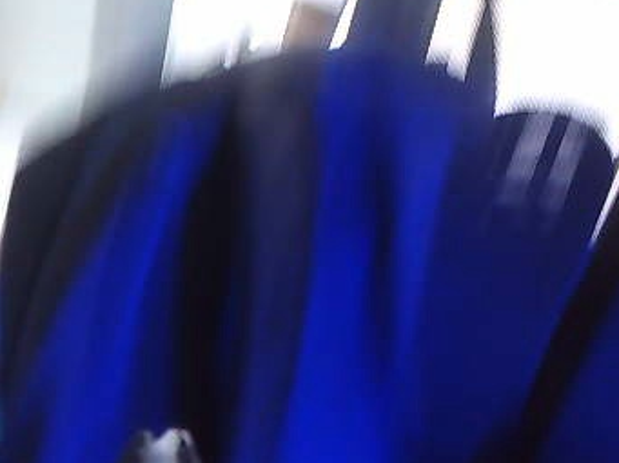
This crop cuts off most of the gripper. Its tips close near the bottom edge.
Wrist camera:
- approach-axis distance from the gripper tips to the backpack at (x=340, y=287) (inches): 10.8
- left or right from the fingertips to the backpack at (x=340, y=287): right
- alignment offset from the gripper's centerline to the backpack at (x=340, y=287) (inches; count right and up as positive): 2.2, -8.2
